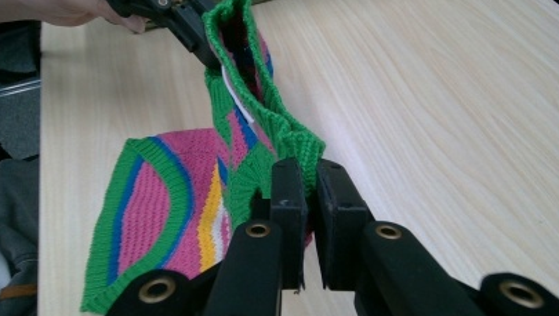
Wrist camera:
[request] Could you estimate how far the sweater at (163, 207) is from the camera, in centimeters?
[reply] 25 cm
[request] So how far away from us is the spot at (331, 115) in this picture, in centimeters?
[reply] 30 cm
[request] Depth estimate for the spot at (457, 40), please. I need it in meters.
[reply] 0.34 m
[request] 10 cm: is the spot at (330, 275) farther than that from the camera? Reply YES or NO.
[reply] NO
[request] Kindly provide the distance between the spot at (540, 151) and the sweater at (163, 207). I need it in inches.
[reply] 13 in
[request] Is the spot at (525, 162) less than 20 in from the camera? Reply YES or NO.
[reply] YES
